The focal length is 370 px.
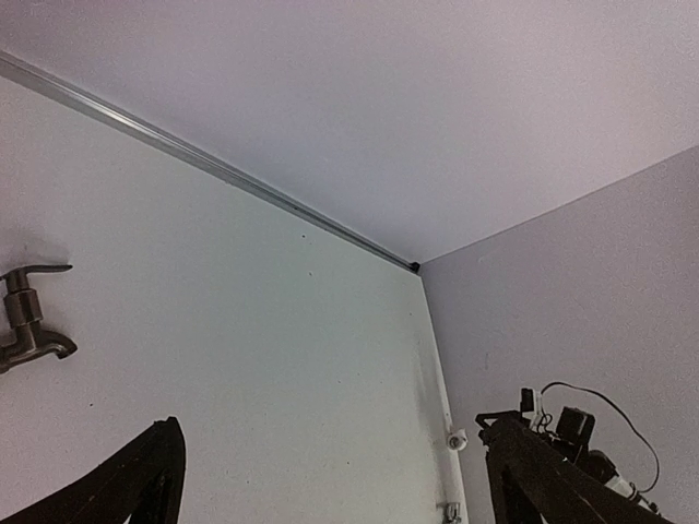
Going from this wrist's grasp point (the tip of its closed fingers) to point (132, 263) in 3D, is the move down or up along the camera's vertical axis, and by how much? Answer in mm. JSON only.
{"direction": "up", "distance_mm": 44}

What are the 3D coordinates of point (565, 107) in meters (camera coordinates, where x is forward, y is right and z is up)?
(0.506, 0.373, 0.245)

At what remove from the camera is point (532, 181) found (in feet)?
2.324

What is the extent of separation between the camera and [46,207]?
27.0 centimetres

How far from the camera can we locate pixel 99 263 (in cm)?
30.4

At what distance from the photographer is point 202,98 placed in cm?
41.6

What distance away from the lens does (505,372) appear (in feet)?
2.668

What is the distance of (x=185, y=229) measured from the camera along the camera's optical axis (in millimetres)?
408

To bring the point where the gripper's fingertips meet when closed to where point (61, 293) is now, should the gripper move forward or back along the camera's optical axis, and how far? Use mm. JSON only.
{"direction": "forward", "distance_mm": 168}

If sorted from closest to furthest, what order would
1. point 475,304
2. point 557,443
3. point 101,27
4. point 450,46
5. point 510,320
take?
point 101,27 < point 450,46 < point 557,443 < point 510,320 < point 475,304

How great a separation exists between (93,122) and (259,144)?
23.7 centimetres

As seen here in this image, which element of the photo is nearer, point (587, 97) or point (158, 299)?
point (158, 299)

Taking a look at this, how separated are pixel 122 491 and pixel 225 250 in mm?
408

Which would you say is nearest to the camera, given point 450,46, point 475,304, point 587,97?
point 450,46

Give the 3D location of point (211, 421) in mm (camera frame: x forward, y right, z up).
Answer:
(339, -132, -170)

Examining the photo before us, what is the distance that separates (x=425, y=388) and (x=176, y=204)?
2.057 ft

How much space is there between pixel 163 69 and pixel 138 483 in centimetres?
43.1

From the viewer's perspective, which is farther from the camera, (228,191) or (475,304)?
(475,304)

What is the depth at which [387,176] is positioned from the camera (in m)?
0.629

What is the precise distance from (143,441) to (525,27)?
525 millimetres

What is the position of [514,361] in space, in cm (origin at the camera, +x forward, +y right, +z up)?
(80.7, 42.2, -25.7)

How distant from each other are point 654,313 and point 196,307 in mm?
900

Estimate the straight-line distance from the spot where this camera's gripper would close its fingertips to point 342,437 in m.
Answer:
0.448

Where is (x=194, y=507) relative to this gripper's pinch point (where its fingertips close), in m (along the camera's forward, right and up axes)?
(0.184, -0.138, -0.186)

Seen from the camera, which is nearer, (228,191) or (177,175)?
(177,175)

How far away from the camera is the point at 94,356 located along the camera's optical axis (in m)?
0.267

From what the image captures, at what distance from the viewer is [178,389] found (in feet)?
1.066
